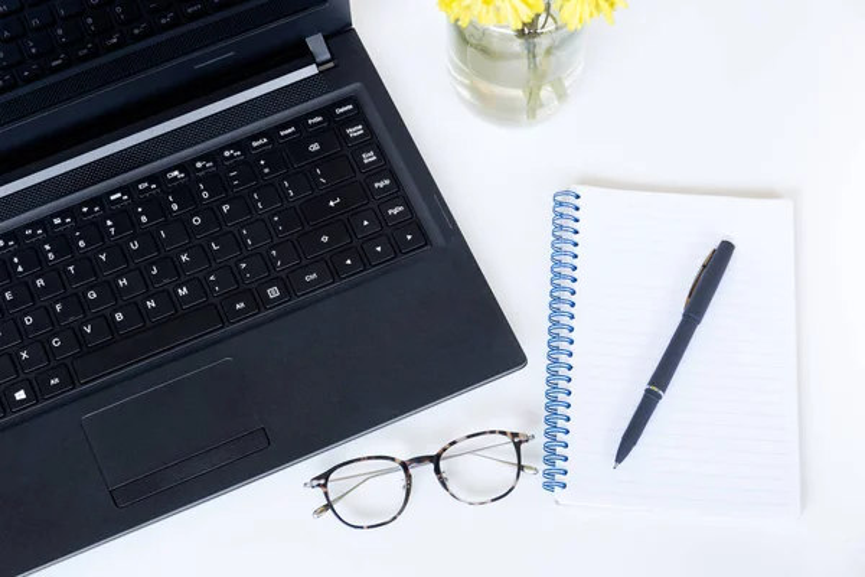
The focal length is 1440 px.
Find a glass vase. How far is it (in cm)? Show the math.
Location: (515, 68)
Opposite edges: (450, 68), (581, 68)
Size in pixels = 581 − 450 = 131 px
Actual size ≈ 7.9 cm
Distance = focal length × actual size / size in pixels = 1440 × 7.9 / 131 = 86.8 cm
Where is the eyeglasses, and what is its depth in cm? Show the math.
Location: (451, 469)
Opposite edges: (313, 512), (521, 457)
Size in pixels = √((521 − 313)² + (512 − 457)²) = 215 px
Actual size ≈ 12.7 cm
Distance = focal length × actual size / size in pixels = 1440 × 12.7 / 215 = 85.1 cm
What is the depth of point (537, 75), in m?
0.87
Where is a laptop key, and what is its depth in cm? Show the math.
Location: (147, 344)
Opposite edges: (75, 372), (218, 315)
Size in pixels = √((218 − 75)² + (372 − 315)²) = 154 px
Actual size ≈ 9.1 cm
Distance = focal length × actual size / size in pixels = 1440 × 9.1 / 154 = 85.1 cm
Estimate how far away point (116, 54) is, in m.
0.84
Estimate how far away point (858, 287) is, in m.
0.88
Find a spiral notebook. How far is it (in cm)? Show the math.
Location: (630, 335)
Opposite edges: (650, 194), (694, 511)
Size in pixels = √((694 − 650)² + (511 − 194)²) = 320 px
Actual size ≈ 18.9 cm
Distance = focal length × actual size / size in pixels = 1440 × 18.9 / 320 = 85.0 cm
